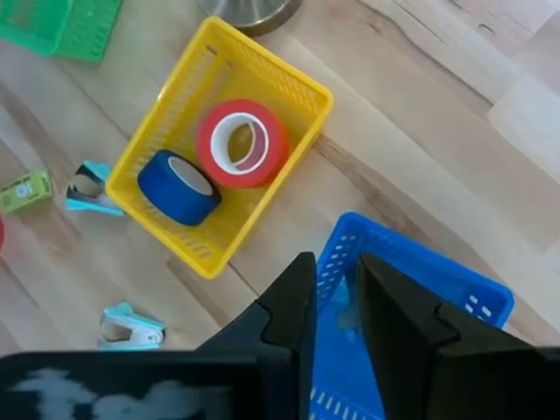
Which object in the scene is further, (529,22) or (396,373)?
(529,22)

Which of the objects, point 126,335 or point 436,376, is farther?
point 126,335

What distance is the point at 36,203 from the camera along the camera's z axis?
0.39m

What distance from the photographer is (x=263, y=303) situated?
2.92 inches

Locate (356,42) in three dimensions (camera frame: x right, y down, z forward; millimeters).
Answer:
(60, -131, 294)

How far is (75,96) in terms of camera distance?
1.237ft

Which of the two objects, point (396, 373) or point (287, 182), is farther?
point (287, 182)

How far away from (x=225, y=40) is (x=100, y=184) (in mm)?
174

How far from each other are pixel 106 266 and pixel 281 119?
0.21 meters

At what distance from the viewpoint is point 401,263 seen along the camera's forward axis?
0.919 feet

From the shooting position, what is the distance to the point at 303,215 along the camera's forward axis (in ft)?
1.01

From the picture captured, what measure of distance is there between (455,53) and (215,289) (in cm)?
26.8

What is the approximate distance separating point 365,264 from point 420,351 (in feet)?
0.11

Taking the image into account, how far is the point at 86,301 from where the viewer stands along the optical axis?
1.222 feet

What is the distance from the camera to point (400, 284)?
3.18 inches

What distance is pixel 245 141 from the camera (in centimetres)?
31.0

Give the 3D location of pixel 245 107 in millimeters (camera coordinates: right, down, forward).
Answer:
(-23, -71, 266)
